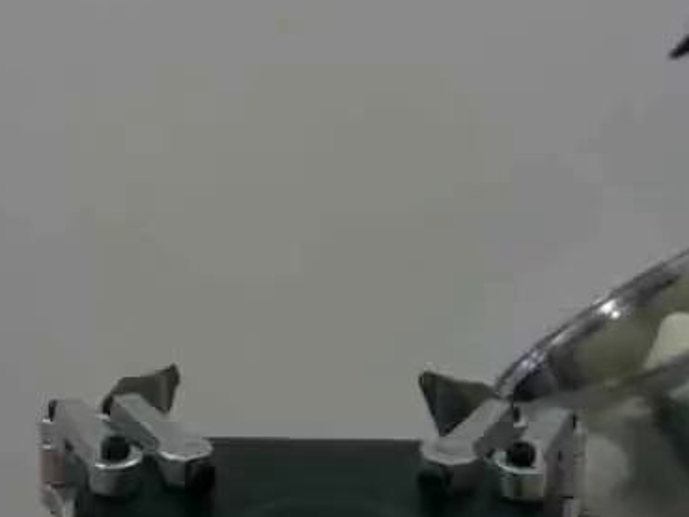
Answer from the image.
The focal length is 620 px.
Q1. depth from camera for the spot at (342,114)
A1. ~25.7 in.

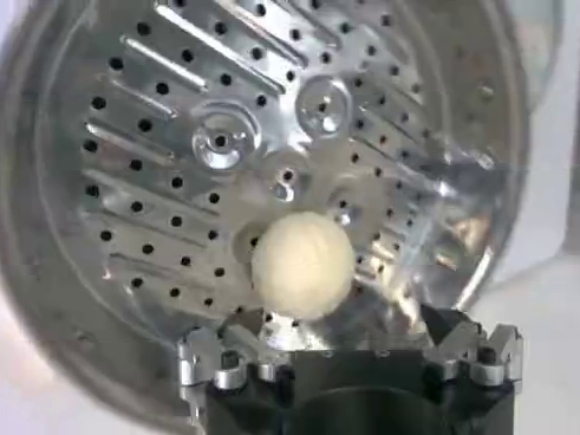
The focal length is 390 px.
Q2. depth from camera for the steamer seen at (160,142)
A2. ~9.2 in.

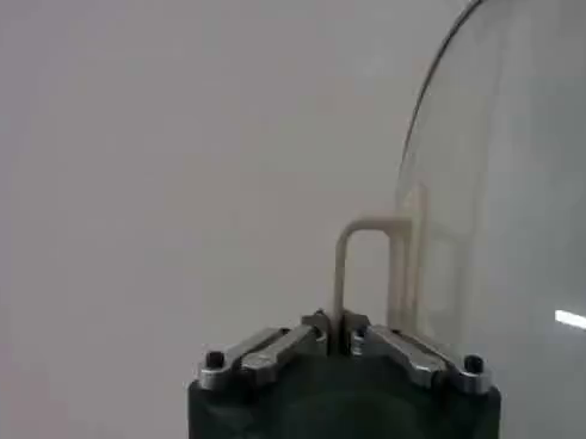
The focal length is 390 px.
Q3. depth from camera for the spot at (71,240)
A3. ~21.8 in.

